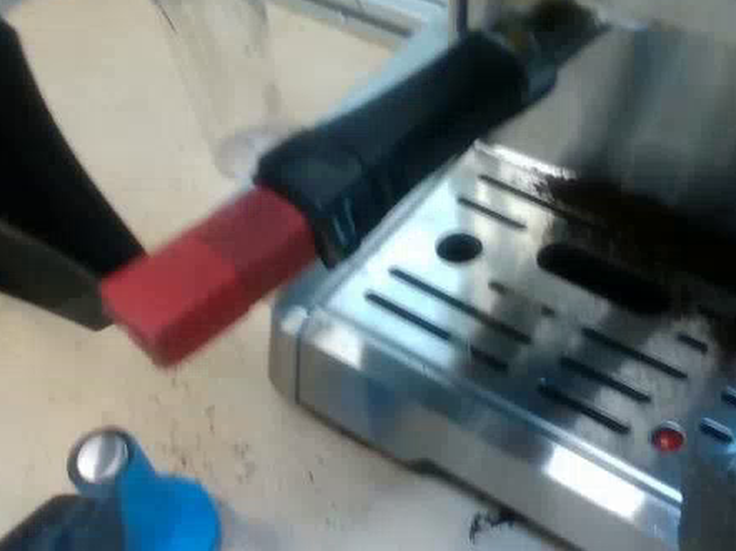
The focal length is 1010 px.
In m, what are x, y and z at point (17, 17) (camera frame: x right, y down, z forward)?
(-0.219, -0.161, 0.658)

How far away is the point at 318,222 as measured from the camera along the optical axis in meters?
0.247

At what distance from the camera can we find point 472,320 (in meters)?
0.389

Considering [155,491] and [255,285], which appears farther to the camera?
[155,491]

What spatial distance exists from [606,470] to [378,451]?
11.0 centimetres

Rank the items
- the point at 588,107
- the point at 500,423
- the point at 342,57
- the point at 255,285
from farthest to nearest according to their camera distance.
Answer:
the point at 342,57 → the point at 588,107 → the point at 500,423 → the point at 255,285

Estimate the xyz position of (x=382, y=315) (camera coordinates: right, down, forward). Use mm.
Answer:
(6, 16, 396)

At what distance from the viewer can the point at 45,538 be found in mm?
89

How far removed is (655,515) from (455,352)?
94 mm

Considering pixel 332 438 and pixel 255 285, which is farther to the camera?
pixel 332 438

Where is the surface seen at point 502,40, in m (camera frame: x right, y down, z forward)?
(0.038, -0.066, 0.293)

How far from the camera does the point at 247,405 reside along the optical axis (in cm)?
44.2

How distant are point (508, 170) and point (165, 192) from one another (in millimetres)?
192

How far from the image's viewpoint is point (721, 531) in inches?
3.92

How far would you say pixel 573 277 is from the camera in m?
0.400

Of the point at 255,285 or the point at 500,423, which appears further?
the point at 500,423

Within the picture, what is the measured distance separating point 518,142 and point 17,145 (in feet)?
0.829

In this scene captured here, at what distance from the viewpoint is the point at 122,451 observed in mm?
349

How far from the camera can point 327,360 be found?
0.395 m

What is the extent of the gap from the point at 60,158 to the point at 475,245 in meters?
0.209

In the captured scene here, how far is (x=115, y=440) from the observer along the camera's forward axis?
0.352 m

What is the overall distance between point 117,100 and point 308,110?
112 mm

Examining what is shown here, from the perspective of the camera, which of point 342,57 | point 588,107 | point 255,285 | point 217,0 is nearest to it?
point 255,285
